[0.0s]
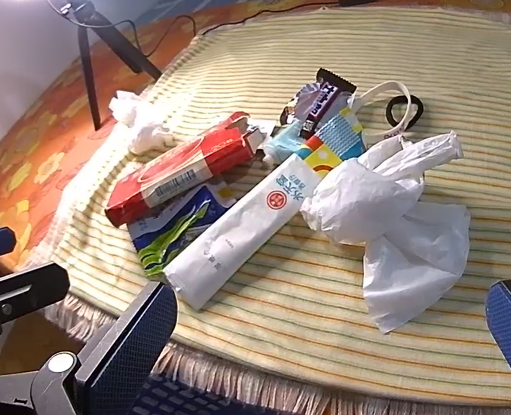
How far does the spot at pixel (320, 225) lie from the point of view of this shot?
238 mm
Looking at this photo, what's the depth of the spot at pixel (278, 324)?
233 mm
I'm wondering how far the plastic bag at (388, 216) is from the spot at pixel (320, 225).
46 mm
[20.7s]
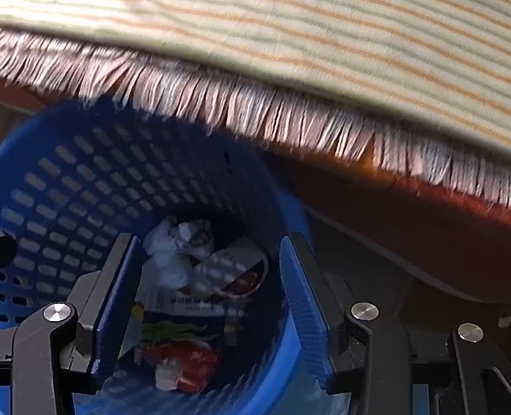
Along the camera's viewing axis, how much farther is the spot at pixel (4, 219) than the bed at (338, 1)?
91 mm
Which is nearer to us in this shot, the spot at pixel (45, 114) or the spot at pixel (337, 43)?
the spot at pixel (337, 43)
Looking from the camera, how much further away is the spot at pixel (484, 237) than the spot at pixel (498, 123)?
28 mm
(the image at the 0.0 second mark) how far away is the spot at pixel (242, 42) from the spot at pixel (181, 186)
306 mm
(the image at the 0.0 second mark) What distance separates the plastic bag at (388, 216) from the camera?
210 mm
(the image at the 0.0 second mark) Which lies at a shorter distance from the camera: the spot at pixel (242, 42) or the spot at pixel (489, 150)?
the spot at pixel (489, 150)
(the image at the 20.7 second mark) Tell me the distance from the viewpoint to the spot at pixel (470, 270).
214 mm
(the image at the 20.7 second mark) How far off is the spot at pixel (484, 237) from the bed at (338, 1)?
134 mm
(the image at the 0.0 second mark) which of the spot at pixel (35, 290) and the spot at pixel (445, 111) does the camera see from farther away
the spot at pixel (445, 111)
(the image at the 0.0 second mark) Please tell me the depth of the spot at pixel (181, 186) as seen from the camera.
293 mm
